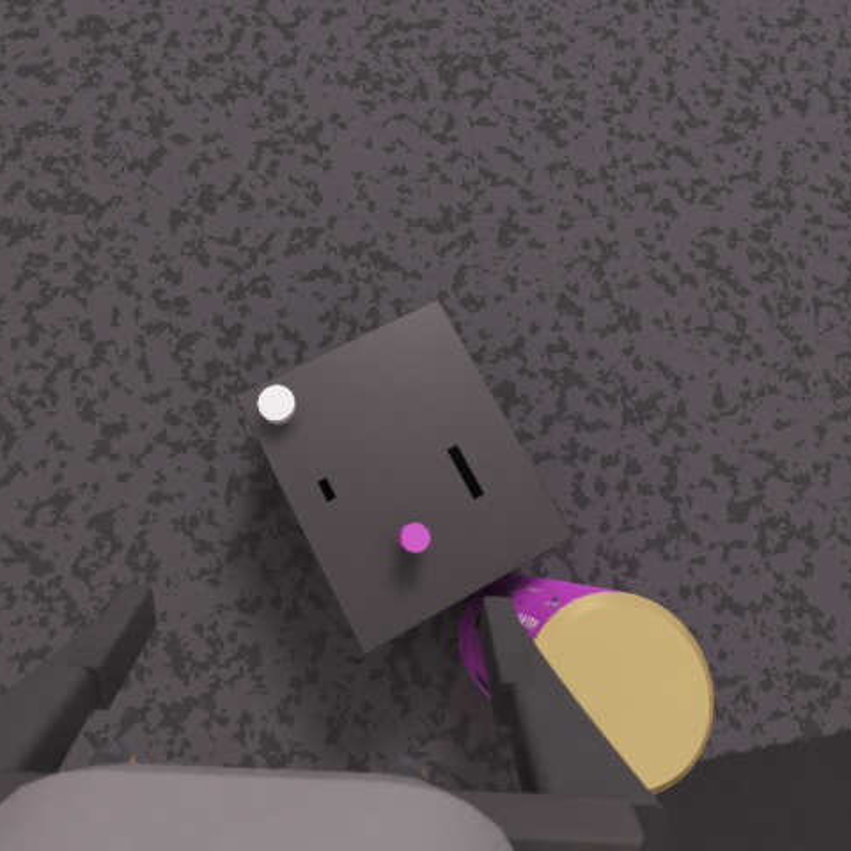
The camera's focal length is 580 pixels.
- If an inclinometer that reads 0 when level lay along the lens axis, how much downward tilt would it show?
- Approx. 76°.
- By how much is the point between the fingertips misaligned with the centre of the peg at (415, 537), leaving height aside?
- Approx. 3.6 cm.
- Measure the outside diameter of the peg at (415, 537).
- Approx. 1.1 cm.
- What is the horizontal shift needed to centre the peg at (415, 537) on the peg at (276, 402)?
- Approx. 7.8 cm.
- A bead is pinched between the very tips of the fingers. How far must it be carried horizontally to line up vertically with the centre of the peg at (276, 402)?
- Approx. 7.4 cm.
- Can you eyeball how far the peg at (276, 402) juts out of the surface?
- Approx. 0.8 cm.
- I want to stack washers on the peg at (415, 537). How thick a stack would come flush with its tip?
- Approx. 1.7 cm.
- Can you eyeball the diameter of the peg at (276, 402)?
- Approx. 1.5 cm.
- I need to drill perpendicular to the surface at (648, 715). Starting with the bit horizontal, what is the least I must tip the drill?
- Approx. 90°.
